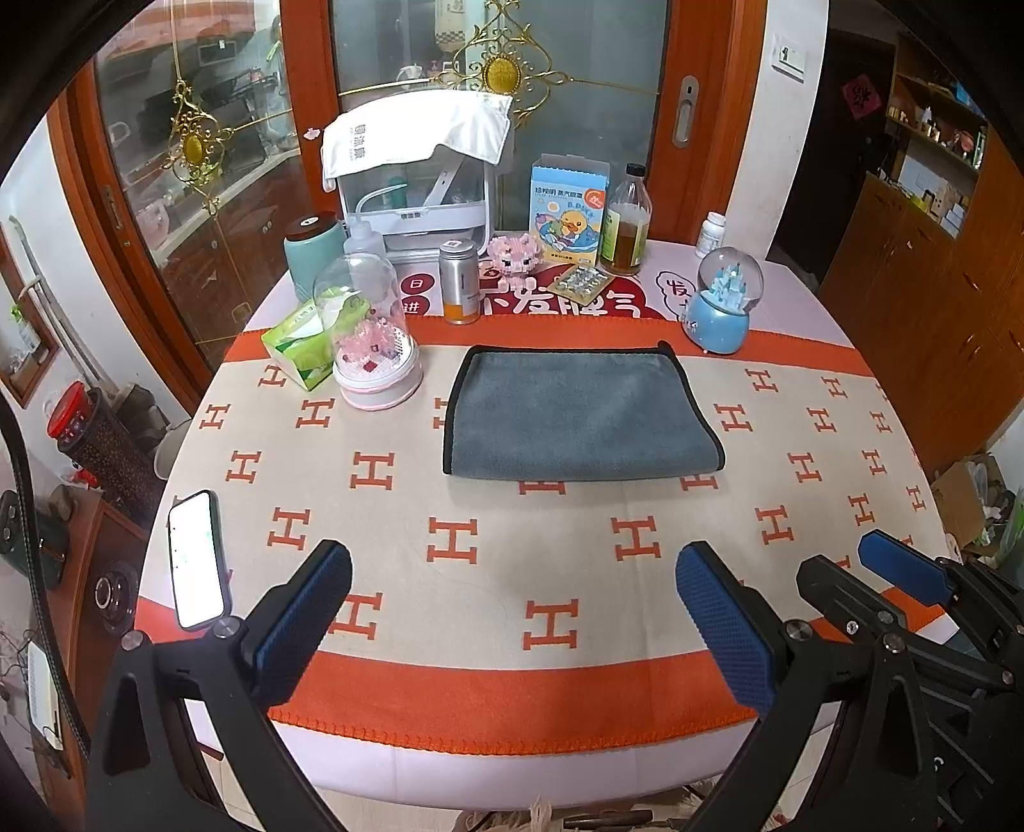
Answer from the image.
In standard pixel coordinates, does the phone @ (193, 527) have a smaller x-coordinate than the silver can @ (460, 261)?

Yes.

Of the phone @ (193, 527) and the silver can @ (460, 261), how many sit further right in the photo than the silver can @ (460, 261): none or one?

None.

